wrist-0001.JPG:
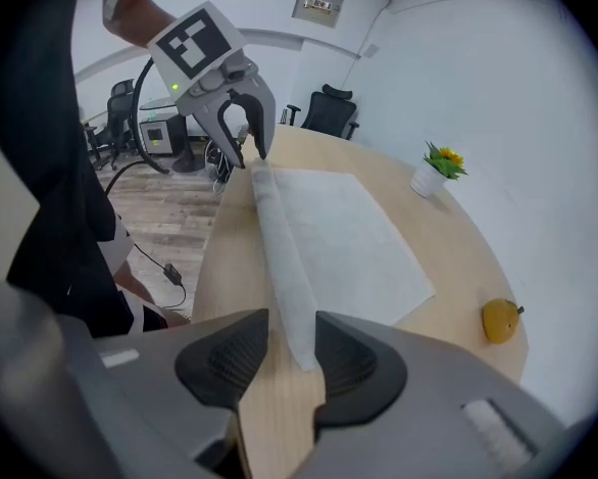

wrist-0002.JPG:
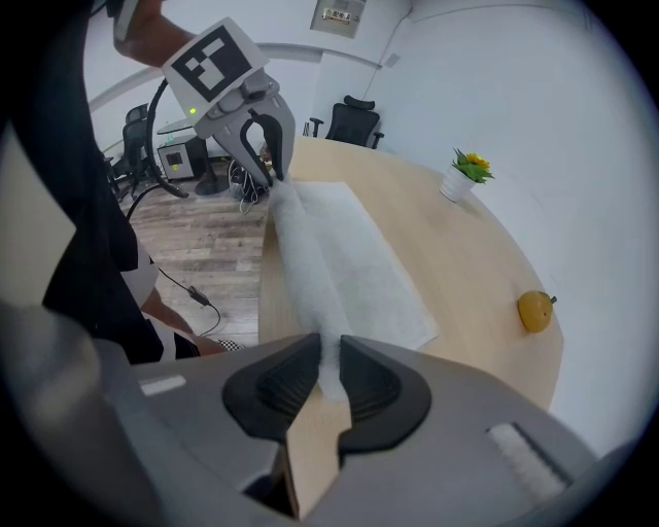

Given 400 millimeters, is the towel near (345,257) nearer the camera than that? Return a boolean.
true
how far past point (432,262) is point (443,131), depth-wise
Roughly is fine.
539 millimeters
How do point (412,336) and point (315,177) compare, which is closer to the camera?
point (412,336)
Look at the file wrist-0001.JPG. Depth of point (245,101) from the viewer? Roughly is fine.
154 millimeters
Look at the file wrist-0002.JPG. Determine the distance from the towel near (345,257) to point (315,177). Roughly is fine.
217 millimeters
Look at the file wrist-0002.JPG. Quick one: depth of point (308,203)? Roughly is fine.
231 millimeters
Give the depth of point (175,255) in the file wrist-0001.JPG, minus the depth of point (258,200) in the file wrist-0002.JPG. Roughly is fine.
-541 millimeters
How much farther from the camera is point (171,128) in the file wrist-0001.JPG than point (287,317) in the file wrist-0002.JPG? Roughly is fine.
1058 millimeters
